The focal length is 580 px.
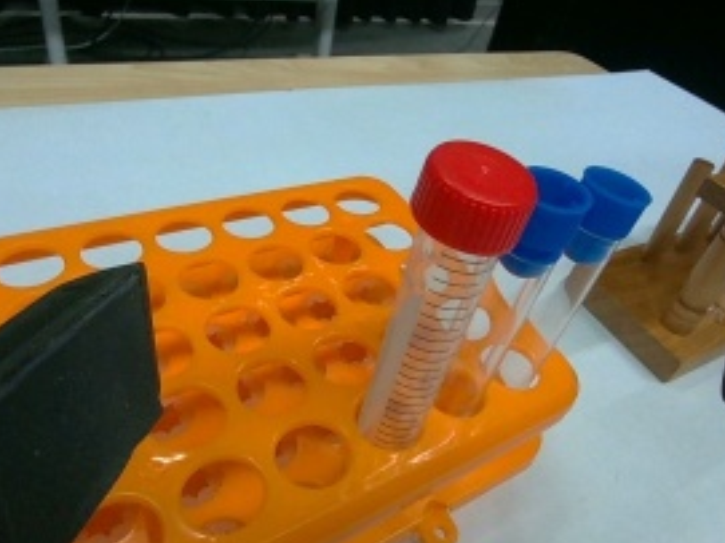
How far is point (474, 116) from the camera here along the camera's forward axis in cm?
42.1

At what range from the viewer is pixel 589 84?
0.521 metres

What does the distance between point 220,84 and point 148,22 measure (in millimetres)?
1829

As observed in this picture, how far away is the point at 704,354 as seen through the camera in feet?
0.814

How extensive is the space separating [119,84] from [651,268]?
0.356 meters

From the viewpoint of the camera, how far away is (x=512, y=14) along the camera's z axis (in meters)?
1.470

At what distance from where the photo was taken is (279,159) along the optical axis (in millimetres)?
330

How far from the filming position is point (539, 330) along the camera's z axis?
0.154m

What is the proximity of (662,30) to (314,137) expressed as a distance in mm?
1058

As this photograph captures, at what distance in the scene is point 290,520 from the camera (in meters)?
0.128

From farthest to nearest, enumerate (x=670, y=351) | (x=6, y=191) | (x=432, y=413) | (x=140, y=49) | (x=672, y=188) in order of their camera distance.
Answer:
(x=140, y=49) → (x=672, y=188) → (x=6, y=191) → (x=670, y=351) → (x=432, y=413)

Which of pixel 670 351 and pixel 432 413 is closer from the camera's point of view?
pixel 432 413

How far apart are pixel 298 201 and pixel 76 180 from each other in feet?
0.428

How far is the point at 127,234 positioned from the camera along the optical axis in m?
0.189

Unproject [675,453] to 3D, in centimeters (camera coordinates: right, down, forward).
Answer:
(12.2, 7.1, 22.0)

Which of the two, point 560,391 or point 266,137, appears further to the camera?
point 266,137

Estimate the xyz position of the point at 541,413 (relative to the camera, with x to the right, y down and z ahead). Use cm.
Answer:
(5.2, 4.1, 16.5)

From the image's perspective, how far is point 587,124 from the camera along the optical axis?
449mm

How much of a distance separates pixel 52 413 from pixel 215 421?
86mm

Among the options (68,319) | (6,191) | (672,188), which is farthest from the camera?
(672,188)

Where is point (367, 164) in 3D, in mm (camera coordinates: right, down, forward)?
(3, -63, 342)

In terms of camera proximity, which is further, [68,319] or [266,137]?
[266,137]

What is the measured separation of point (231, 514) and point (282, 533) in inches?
0.52
